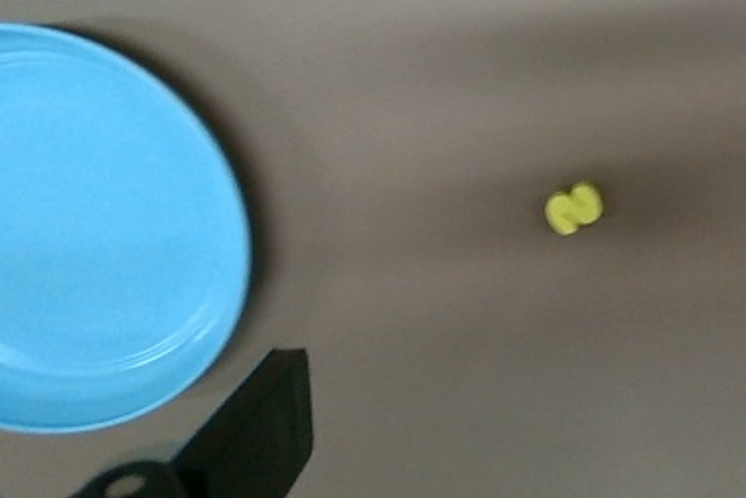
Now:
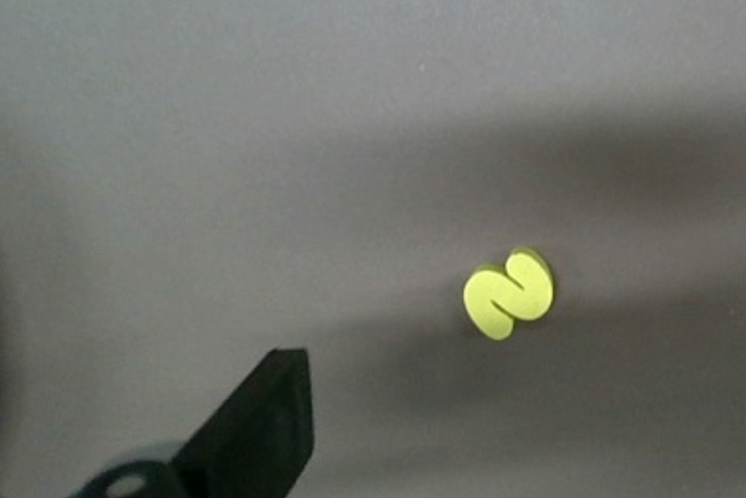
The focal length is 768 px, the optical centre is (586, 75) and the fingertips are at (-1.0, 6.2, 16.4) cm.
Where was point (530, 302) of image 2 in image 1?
[587, 213]
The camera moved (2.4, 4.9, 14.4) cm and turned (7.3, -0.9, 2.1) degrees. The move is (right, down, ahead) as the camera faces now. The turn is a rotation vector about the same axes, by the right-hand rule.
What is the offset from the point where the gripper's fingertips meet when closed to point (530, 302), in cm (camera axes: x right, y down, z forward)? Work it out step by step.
Same point in image 1: (587, 213)
Lens distortion: small
Without the rotation = (587, 213) rotated by (-7.3, 0.9, -2.1) degrees = (606, 317)
Disparity in x = 606 − 530 = 76 px
Pixels from centre = 606 − 586 = 20 px
Depth = (focal length × move right − pixels from centre × move ahead) ÷ disparity = (768 × 2.4 − 20 × 14.4) ÷ 76 = (1843.2 − 288) ÷ 76 = 1555.2 ÷ 76 = 20.5 cm
Right of the camera = (x − centre x) × depth ÷ focal length = (530 − 586) × 20.5 ÷ 768 = -1.5 cm
Down from the camera = (y − centre y) × depth ÷ focal length = (302 − 75) × 20.5 ÷ 768 = 6.1 cm
From the fingertips = (right, down, depth) − fingertips = (-1.5, 6.1, 20.5) − (-1.0, 6.2, 16.4) = (-0.5, -0.1, 4.1) cm
Between the fingers? no
